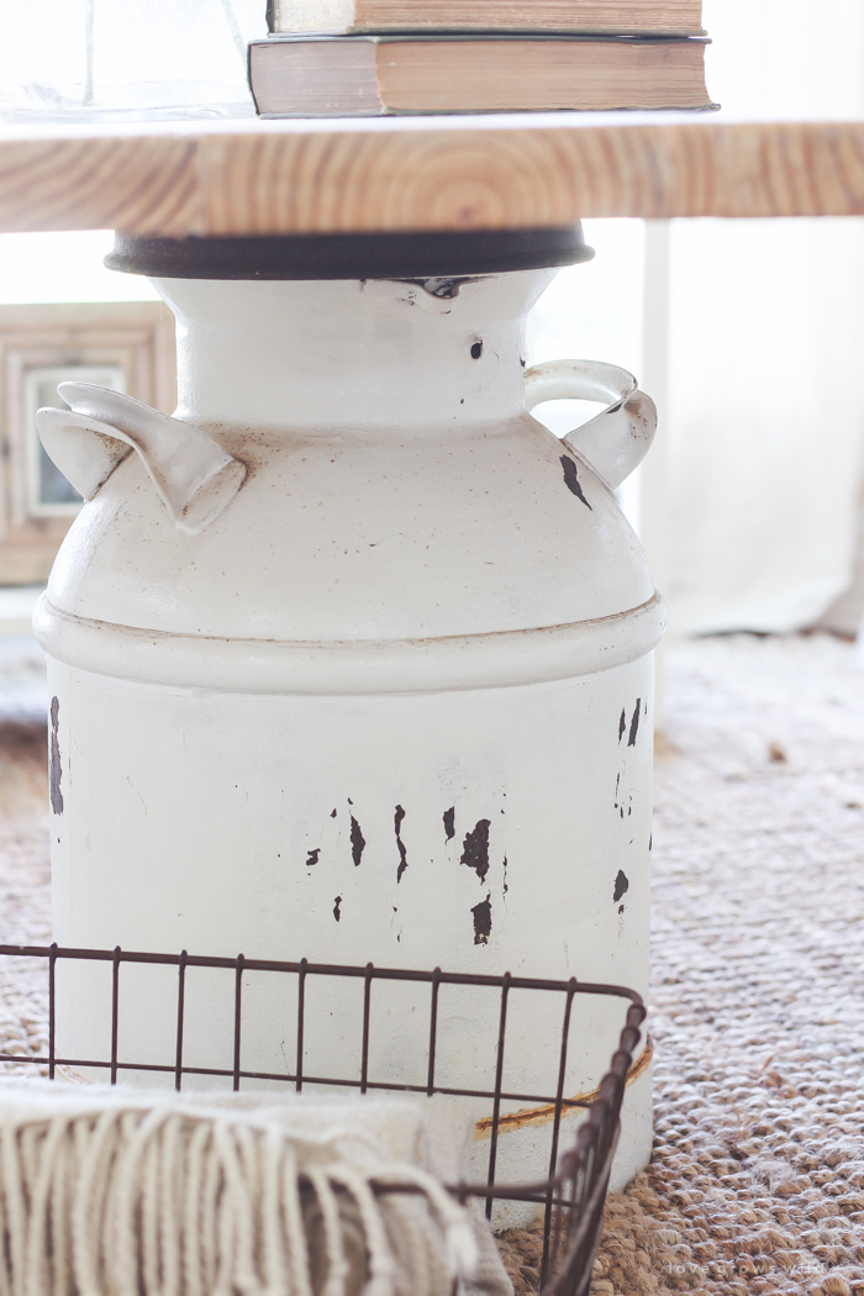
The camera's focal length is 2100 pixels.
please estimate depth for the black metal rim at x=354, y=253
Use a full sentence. From where the picture was taken, the black metal rim at x=354, y=253 is about 111.9 cm away.
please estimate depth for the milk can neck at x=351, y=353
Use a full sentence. From where the picture was taken, the milk can neck at x=351, y=353 is about 116.8 cm away.
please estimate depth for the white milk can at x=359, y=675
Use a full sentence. From where the picture was taken, the white milk can at x=359, y=675 is about 110.6 cm away.
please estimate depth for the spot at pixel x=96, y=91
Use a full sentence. From where the picture was taken, the spot at pixel x=96, y=91 is about 118.5 cm away.
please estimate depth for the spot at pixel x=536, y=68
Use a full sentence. From where the picture was taken, the spot at pixel x=536, y=68 is about 106.1 cm away.
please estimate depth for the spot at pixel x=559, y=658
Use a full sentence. From where the picture was taken, the spot at pixel x=559, y=658 is about 114.3 cm away.
